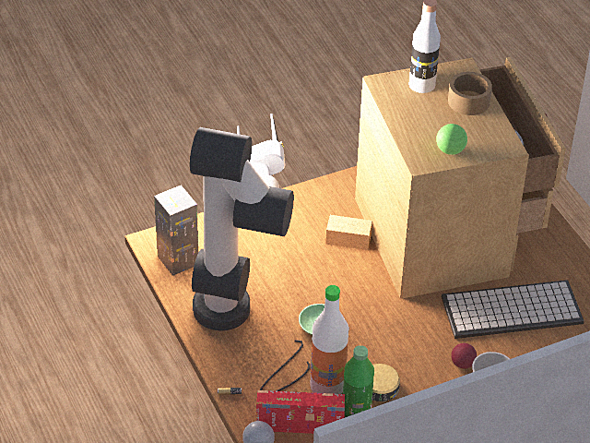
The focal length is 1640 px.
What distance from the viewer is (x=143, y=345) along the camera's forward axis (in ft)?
15.966

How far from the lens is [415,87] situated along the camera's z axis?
3.703 metres

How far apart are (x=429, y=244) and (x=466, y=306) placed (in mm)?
184

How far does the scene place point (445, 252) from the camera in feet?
12.169

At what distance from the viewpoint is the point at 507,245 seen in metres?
3.752

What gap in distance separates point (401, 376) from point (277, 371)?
0.273m

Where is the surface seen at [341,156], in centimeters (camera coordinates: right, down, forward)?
(15.5, -21.7, 548.2)

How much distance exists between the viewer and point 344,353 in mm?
3479

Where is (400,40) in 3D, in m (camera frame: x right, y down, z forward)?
(0.381, -0.654, 5.935)

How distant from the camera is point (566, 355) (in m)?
3.069

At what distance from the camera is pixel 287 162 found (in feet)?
17.890

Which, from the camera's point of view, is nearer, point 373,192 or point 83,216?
point 373,192

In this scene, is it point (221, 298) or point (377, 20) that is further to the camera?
point (377, 20)

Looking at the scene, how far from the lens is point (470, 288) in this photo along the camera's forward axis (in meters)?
3.804

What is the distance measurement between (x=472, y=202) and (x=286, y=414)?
24.76 inches

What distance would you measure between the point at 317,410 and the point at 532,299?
631mm

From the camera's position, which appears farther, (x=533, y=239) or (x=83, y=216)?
(x=83, y=216)
